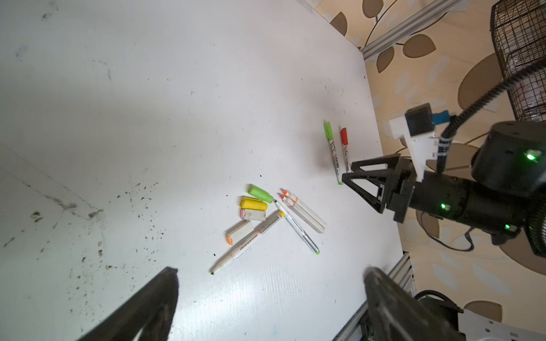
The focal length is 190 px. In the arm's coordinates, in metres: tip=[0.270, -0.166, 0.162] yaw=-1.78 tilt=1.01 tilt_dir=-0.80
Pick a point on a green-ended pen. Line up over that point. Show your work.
Green-ended pen: at (296, 227)
Spot straight below the gripper: (175, 257)
Offset right in the picture ≈ 0.183 m
Offset up in the picture ≈ 0.033 m
Picture right, in the arm's axes = (cos(yaw), sin(yaw)) = (cos(-1.78), sin(-1.78)) = (-0.208, -0.978)
Picture up, in the arm's axes = (-sin(yaw), cos(yaw)) = (0.978, -0.208)
Move = offset right * picture right + offset up * picture up = 0.183 * (-0.208, -0.978) + 0.033 * (0.978, -0.208) = (-0.006, -0.186) m
Target = tip + move = (0.270, -0.166) + (-0.006, -0.186) = (0.264, -0.352) m
Distance to move = sqrt((-0.006)^2 + (-0.186)^2) = 0.186 m
Lined up already (within 0.02 m)? 0.186 >= 0.02, so no
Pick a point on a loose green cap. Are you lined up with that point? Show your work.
Loose green cap: at (260, 193)
Spot straight below the gripper: (175, 257)
Offset right in the picture ≈ 0.101 m
Offset up in the picture ≈ 0.076 m
Picture right, in the arm's axes = (cos(yaw), sin(yaw)) = (cos(-1.78), sin(-1.78)) = (-0.208, -0.978)
Picture up, in the arm's axes = (-sin(yaw), cos(yaw)) = (0.978, -0.208)
Move = offset right * picture right + offset up * picture up = 0.101 * (-0.208, -0.978) + 0.076 * (0.978, -0.208) = (0.053, -0.115) m
Target = tip + move = (0.270, -0.166) + (0.053, -0.115) = (0.323, -0.281) m
Distance to move = sqrt(0.053^2 + (-0.115)^2) = 0.127 m
Lined up (within 0.02 m)? 0.127 >= 0.02, so no
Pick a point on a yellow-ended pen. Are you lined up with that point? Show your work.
Yellow-ended pen: at (251, 239)
Spot straight below the gripper: (175, 257)
Offset right in the picture ≈ 0.091 m
Offset up in the picture ≈ 0.016 m
Picture right, in the arm's axes = (cos(yaw), sin(yaw)) = (cos(-1.78), sin(-1.78)) = (-0.208, -0.978)
Picture up, in the arm's axes = (-sin(yaw), cos(yaw)) = (0.978, -0.208)
Move = offset right * picture right + offset up * picture up = 0.091 * (-0.208, -0.978) + 0.016 * (0.978, -0.208) = (-0.003, -0.092) m
Target = tip + move = (0.270, -0.166) + (-0.003, -0.092) = (0.267, -0.258) m
Distance to move = sqrt((-0.003)^2 + (-0.092)^2) = 0.092 m
Lined up (within 0.02 m)? 0.092 >= 0.02, so no
